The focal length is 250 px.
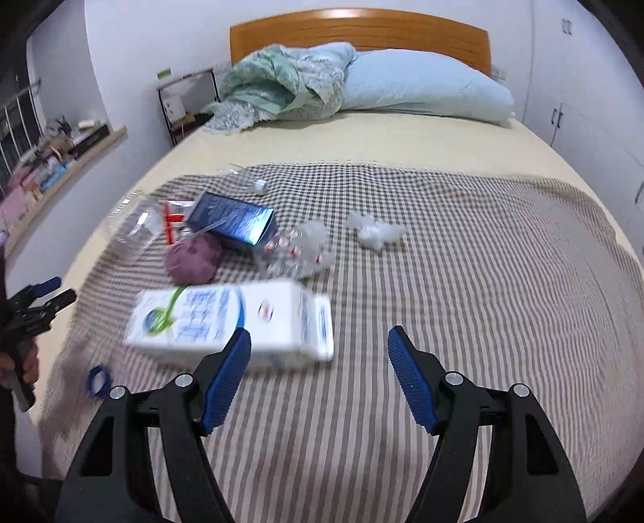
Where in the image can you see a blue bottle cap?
[98,380]

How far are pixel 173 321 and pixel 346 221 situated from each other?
0.305 meters

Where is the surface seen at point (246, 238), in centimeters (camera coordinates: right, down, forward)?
(-9.8, -3.8, 31.9)

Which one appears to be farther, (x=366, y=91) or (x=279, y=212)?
(x=366, y=91)

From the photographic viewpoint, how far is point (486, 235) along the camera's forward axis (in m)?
0.367

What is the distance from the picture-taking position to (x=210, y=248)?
32.9 centimetres

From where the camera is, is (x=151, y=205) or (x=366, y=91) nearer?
(x=151, y=205)

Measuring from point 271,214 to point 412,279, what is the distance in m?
0.216

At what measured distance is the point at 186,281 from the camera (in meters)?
0.320

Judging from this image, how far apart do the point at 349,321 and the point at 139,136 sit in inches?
68.05

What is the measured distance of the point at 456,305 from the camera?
0.951ft

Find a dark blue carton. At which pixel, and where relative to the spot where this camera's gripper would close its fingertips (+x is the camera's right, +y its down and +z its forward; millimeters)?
(234, 217), offset (-122, -106, 199)

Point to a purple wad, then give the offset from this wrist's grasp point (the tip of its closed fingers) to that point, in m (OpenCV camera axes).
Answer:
(192, 257), offset (-0.174, -0.050, 0.176)

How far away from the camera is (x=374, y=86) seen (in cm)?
78.2

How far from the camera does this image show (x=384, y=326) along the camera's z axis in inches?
11.10

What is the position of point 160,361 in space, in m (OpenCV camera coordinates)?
(-0.203, 0.120, 0.250)

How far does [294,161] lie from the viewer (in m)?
0.593

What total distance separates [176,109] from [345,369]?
1737 mm

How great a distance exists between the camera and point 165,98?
3.539ft

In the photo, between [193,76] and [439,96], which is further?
[193,76]
